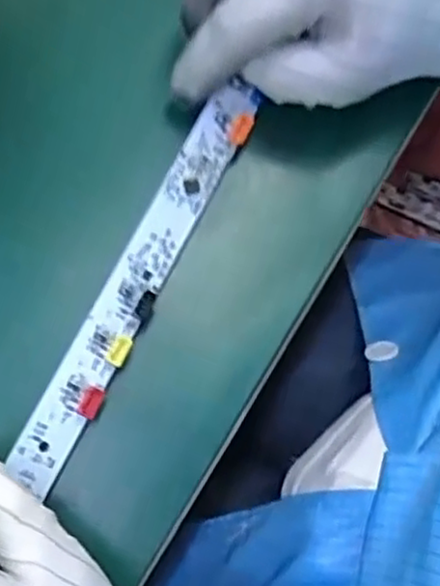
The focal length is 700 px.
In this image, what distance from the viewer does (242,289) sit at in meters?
0.34

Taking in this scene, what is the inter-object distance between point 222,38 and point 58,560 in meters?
0.21

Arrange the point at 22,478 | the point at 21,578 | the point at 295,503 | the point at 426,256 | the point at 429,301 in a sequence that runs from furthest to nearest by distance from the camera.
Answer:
the point at 426,256 > the point at 429,301 > the point at 295,503 > the point at 22,478 > the point at 21,578

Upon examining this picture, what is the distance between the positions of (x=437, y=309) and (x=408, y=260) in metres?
0.08

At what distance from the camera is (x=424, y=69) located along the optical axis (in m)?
0.32

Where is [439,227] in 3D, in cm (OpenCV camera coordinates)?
(33.7, -9.9, 113.7)

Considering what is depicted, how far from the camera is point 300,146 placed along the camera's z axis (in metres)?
0.34

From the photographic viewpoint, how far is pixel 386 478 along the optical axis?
0.31 meters

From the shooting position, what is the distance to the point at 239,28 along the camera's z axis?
292 mm

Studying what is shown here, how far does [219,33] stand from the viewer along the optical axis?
0.972 feet

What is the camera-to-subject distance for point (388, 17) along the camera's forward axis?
296 mm

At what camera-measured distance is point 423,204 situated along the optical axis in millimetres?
1135

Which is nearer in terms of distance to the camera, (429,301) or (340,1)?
(340,1)

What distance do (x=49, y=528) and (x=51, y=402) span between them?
0.194ft

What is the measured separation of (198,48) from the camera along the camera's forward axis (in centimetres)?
30.9

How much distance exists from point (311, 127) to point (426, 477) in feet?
0.53

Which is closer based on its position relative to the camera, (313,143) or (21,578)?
(21,578)

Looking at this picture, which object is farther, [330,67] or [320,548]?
[320,548]

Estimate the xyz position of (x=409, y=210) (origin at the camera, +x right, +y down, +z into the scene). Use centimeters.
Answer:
(29.0, -12.4, 113.2)

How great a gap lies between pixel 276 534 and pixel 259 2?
26.6 centimetres

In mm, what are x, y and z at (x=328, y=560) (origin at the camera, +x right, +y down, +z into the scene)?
(54, 135, 350)

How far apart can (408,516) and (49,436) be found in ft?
0.50

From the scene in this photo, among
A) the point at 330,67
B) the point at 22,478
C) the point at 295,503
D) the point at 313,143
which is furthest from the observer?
the point at 295,503
